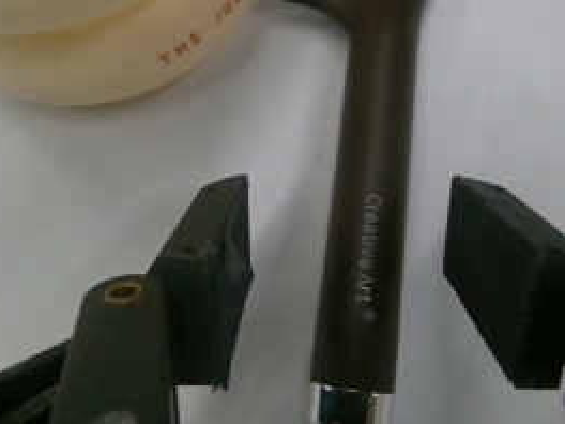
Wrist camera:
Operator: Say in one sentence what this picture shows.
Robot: A dark handle with a shiny metal section at its lower end lies on a white surface between two black gripper jaws, with a cream rounded object at the upper left.
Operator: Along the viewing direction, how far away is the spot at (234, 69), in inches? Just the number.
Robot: 5.5
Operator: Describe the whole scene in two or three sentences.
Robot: A dark brownish handle printed with "Creative Art" runs down the middle of a plain white surface, ending in a shiny metal section at the bottom. Black gripper jaws stand open on either side of it. A smooth cream-coloured rounded object with reddish lettering is partly visible in the upper left corner.
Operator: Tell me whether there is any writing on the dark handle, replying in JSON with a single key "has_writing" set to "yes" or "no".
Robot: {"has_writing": "yes"}
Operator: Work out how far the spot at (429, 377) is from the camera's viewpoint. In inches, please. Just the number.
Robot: 4.6
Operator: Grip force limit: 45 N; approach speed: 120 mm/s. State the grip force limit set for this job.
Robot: 45 N
